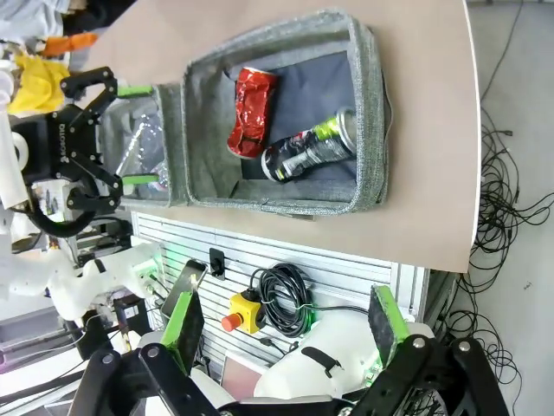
[request] From this photo, how wide is the crushed red can seen at (256,84)? [cm] Number only.
[reply] 4.6
[request] What is the distance between the camera and the dark crushed can seen at (330,142)? [cm] Number only.
[reply] 34.9
[request] Can you estimate how long the crushed red can seen at (256,84) is? [cm] Number only.
[reply] 12.2
